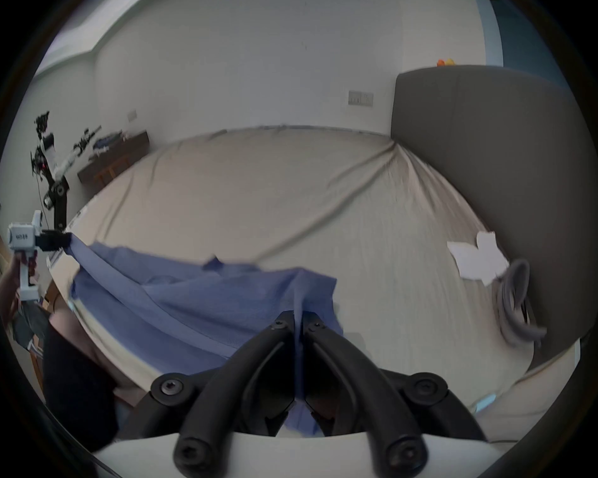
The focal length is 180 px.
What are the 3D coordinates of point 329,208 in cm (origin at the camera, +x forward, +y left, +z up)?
(40.1, -7.0, 7.0)

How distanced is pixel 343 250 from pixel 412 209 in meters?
0.247

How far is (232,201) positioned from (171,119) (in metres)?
1.567

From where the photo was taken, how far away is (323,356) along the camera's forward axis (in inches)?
2.57

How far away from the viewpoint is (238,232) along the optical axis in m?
0.354

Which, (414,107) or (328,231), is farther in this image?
(414,107)

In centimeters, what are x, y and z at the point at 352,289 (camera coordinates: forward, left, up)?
(25.7, -8.0, -7.6)

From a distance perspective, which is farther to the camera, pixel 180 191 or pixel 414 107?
pixel 414 107

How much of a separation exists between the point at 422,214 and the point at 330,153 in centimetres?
45.3

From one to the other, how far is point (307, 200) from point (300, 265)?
19.4cm

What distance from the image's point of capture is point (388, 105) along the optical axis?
3.130ft

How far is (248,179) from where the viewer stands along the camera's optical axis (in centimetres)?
53.1

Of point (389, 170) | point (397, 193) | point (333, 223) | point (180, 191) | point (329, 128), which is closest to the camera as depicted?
point (333, 223)

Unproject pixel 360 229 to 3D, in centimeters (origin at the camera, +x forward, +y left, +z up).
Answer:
(34.9, -12.4, 1.9)

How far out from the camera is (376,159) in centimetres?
63.8

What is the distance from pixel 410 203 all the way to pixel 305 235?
0.312m

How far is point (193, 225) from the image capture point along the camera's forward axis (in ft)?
1.231

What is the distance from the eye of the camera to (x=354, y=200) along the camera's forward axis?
421 millimetres

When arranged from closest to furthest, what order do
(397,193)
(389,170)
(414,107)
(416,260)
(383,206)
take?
(416,260) < (383,206) < (397,193) < (389,170) < (414,107)

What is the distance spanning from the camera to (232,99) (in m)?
1.037

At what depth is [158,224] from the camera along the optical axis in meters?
0.389

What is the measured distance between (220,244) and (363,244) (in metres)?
0.275

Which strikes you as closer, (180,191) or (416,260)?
(416,260)
